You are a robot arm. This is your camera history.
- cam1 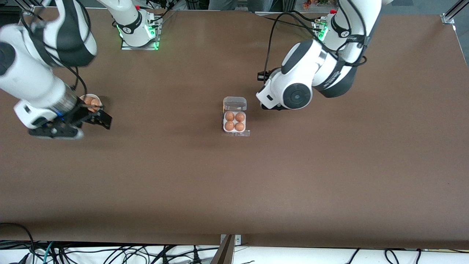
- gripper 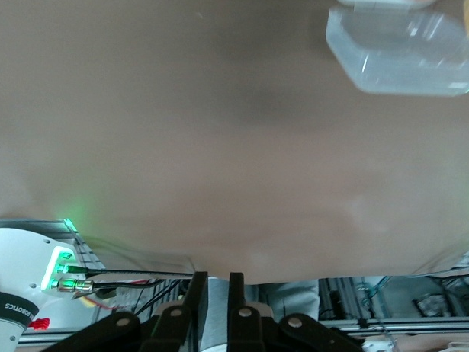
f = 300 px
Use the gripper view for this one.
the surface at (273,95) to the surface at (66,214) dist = 0.401 meters
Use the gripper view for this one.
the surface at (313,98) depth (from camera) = 0.359 meters
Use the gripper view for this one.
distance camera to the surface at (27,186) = 0.454 meters
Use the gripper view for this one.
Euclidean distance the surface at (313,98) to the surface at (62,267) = 0.556 meters
